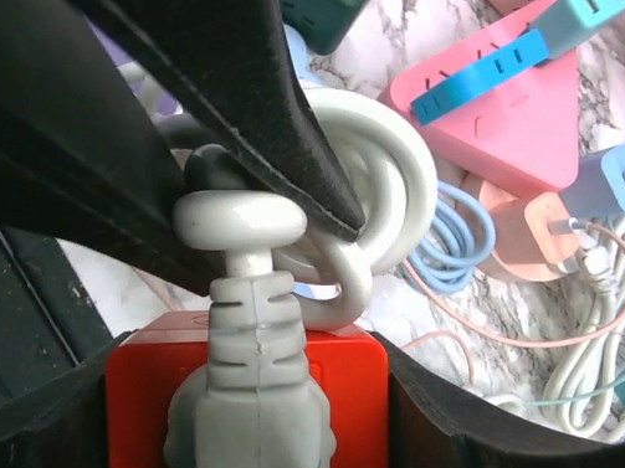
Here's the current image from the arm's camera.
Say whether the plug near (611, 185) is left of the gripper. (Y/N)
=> N.
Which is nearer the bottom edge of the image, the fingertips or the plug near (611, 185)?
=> The fingertips.
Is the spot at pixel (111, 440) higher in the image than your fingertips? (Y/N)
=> N.
